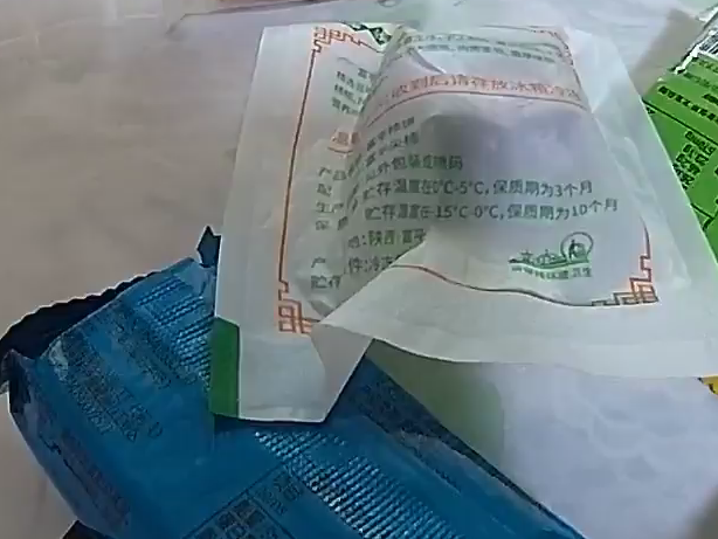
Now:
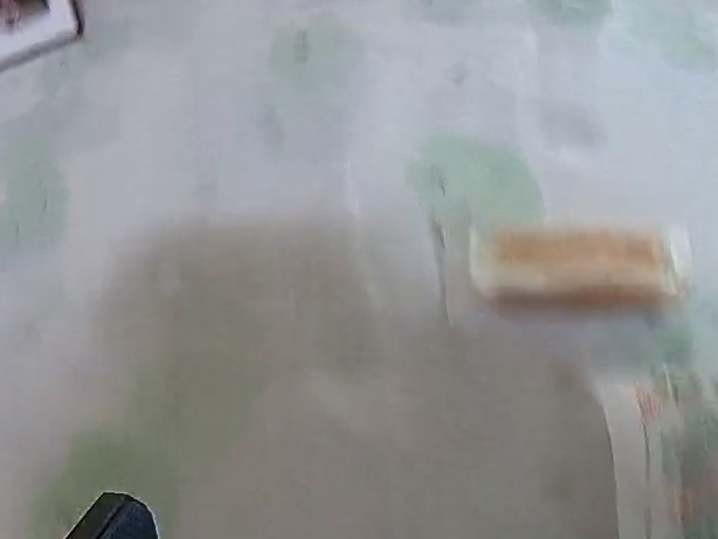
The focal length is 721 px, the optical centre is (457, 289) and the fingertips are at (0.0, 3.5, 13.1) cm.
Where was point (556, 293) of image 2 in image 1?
out of view
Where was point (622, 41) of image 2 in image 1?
out of view
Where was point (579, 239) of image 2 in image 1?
out of view
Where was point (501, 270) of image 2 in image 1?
out of view
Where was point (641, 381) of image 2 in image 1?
[332, 25]
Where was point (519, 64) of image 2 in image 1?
out of view
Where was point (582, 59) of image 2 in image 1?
out of view
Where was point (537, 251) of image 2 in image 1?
out of view
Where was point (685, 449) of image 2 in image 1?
[372, 82]
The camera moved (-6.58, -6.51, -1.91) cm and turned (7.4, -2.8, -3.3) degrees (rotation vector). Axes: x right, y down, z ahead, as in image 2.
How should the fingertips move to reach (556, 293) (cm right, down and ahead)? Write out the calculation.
Same point in image 1: out of view, so can't triangulate
Depth ≈ 21.6 cm
Right of the camera = (x - centre x) * depth / focal length = (556 - 457) * 21.6 / 721 = 3.0 cm
Down from the camera = (y - centre y) * depth / focal length = (293 - 289) * 21.6 / 721 = 0.1 cm
Offset = (right, down, depth) - fingertips = (3.0, 0.1, 21.6) - (0.0, 3.5, 13.1) = (3.0, -3.4, 8.5) cm
Is that point where the fingertips would close? no
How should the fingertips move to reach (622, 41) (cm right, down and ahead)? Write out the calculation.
Same point in image 1: out of view, so can't triangulate
Depth ≈ 32.3 cm
Right of the camera ≈ 7.9 cm
Down from the camera ≈ -11.8 cm
Offset = (right, down, depth) - fingertips = (7.9, -11.8, 32.3) - (0.0, 3.5, 13.1) = (7.9, -15.3, 19.2) cm
Is that point where the fingertips would close? no
